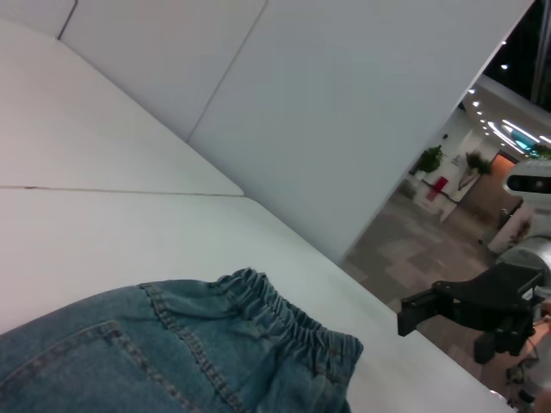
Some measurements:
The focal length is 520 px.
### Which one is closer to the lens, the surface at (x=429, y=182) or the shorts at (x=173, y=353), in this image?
The shorts at (x=173, y=353)

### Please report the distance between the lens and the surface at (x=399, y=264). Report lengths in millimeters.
3948 mm

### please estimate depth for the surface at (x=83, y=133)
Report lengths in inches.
29.3 in

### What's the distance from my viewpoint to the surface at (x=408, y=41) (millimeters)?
832 mm

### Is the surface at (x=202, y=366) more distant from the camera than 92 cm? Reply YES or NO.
NO

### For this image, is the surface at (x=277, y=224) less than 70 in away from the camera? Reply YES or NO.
YES

